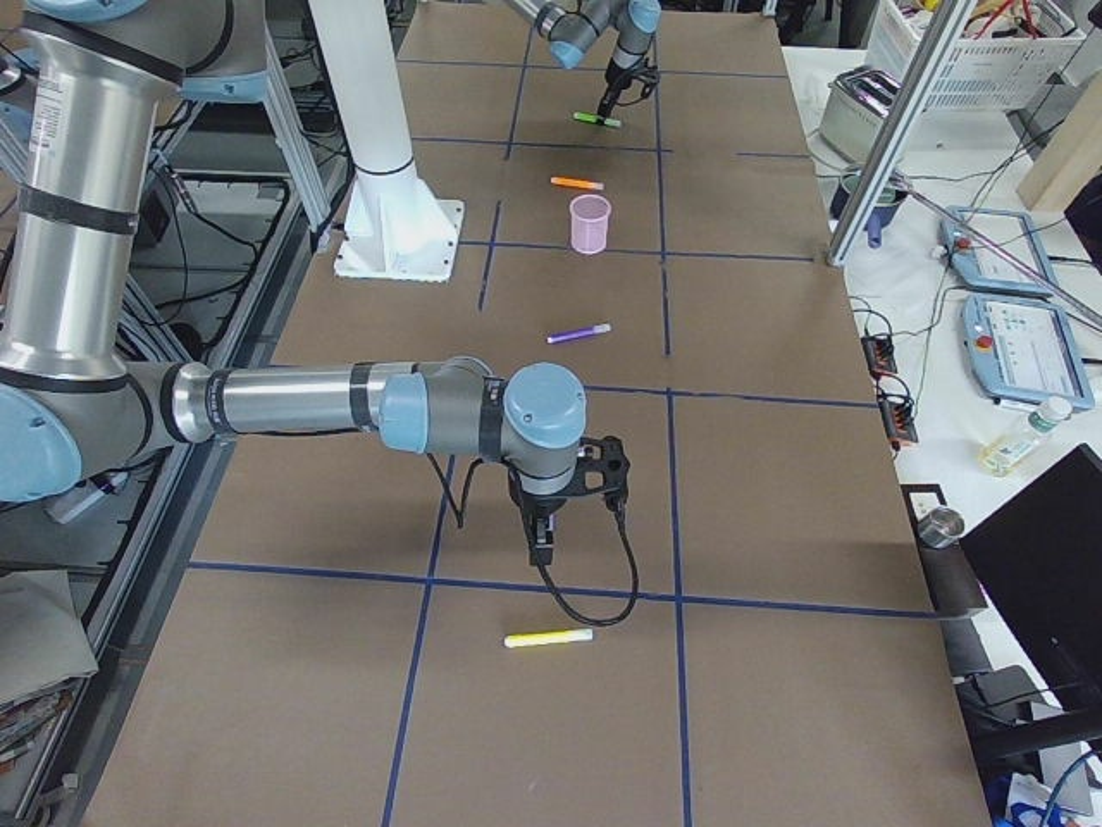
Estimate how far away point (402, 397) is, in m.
0.59
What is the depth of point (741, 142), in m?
1.72
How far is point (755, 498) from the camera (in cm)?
111.1
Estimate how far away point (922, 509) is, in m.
1.13
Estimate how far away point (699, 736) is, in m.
0.90
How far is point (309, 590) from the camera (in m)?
1.01
